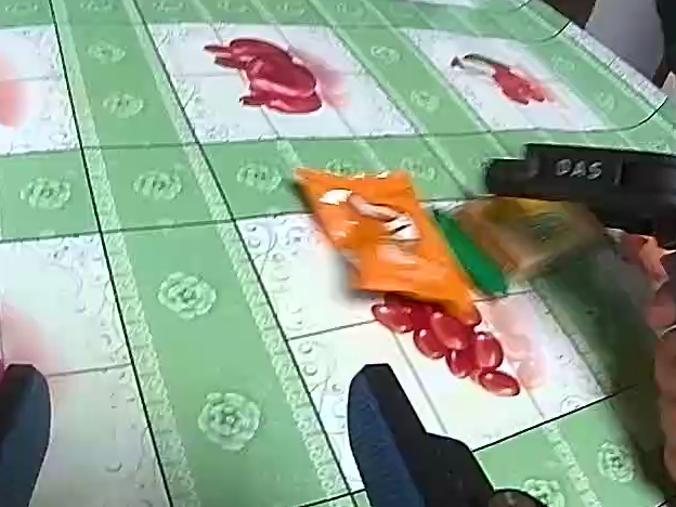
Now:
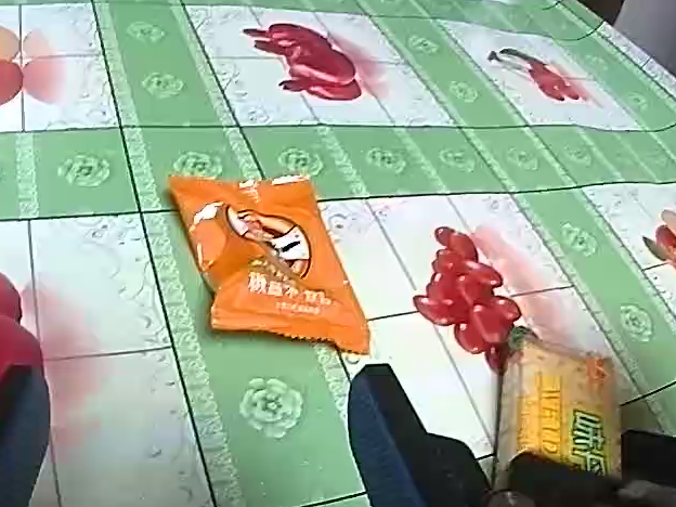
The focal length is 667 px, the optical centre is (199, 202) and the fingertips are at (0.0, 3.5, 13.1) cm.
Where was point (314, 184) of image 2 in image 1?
[273, 198]
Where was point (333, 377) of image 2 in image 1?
[290, 388]
